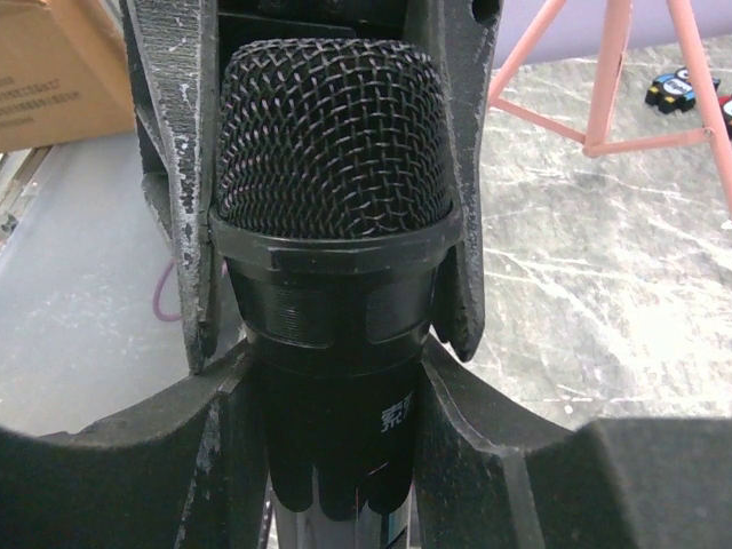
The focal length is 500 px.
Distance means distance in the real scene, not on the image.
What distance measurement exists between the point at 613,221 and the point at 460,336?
48.7 centimetres

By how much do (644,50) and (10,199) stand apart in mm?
993

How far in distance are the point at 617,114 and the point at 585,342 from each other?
12.81 inches

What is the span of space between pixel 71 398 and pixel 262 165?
0.573 meters

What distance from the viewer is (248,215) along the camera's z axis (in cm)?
9.0

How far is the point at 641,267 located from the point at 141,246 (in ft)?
1.976

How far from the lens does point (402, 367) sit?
101mm

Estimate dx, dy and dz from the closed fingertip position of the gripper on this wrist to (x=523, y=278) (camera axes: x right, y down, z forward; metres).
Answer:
(0.168, -0.014, 0.362)

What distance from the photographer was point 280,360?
0.101 metres

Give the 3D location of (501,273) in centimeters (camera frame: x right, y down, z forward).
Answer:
(14.2, -0.1, 52.1)

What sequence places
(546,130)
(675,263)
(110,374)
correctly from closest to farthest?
(675,263), (110,374), (546,130)

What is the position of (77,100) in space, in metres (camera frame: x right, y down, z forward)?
(-0.466, -0.281, 0.789)

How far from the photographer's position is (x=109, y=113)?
80.6 cm

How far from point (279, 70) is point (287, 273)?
34 millimetres

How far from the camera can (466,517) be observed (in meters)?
0.063

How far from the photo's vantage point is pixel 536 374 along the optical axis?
45.0 centimetres

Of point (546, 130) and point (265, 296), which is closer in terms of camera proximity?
point (265, 296)

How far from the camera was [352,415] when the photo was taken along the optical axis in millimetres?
101

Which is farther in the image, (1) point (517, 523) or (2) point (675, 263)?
(2) point (675, 263)

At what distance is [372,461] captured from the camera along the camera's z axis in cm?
10.4

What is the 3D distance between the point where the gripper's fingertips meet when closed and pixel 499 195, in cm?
47.8

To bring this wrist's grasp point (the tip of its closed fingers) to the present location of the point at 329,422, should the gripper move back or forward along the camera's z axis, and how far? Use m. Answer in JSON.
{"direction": "back", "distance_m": 0.049}

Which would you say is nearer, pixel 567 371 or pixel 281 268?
pixel 281 268

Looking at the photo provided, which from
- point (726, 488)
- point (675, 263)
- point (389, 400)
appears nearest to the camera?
point (726, 488)

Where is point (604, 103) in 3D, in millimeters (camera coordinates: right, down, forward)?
(237, -170, 491)

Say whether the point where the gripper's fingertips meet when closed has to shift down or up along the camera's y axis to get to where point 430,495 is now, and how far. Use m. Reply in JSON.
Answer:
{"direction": "down", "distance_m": 0.022}

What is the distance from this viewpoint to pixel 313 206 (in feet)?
0.280
